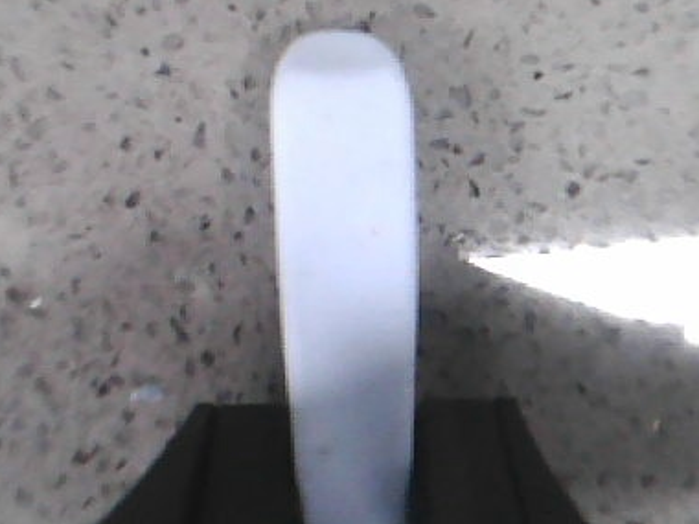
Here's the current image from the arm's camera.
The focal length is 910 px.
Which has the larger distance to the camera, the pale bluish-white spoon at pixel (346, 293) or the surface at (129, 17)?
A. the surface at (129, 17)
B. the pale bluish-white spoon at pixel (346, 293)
A
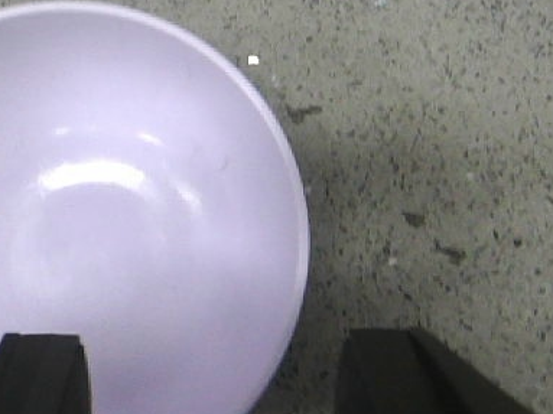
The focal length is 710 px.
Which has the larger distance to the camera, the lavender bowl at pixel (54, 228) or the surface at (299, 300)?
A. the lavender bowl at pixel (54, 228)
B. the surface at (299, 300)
A
